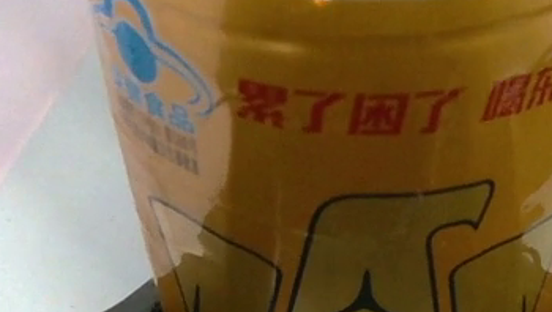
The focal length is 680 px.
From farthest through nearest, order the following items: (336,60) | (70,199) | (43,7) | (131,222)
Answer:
(43,7) → (70,199) → (131,222) → (336,60)

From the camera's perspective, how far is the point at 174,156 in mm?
75

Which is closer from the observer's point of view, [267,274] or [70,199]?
[267,274]

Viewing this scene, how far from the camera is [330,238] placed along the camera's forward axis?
0.074m

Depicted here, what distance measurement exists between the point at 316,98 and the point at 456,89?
0.013 m

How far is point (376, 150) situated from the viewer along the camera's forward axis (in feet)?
0.220

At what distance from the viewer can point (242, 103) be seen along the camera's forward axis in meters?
0.067

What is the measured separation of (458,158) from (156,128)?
3.2cm

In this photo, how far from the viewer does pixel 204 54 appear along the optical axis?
66 mm

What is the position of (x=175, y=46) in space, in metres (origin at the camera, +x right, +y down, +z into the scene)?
(-0.009, -0.010, 0.067)

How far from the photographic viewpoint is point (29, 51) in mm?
676

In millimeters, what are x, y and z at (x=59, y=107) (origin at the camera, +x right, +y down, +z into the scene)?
(-198, -44, 670)

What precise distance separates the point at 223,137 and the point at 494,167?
0.028m

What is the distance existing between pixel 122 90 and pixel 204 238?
1.9 centimetres

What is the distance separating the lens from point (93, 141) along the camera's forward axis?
1.983ft

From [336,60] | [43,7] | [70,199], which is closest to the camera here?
[336,60]

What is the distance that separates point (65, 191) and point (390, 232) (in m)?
0.557

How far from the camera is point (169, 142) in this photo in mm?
74

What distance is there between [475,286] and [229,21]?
0.043 m

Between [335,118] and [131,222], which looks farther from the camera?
[131,222]

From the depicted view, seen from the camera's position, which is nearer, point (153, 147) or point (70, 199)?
point (153, 147)

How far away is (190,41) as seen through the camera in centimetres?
6.6

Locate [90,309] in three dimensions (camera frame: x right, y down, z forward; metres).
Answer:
(-0.129, 0.110, 0.503)
